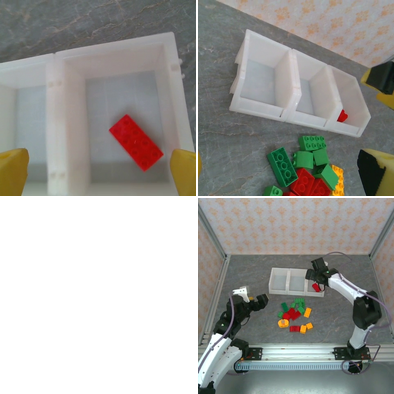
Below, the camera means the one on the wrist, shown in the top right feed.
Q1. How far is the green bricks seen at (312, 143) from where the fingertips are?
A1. Roughly 28.9 centimeters.

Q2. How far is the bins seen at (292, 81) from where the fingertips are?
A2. Roughly 25.9 centimeters.

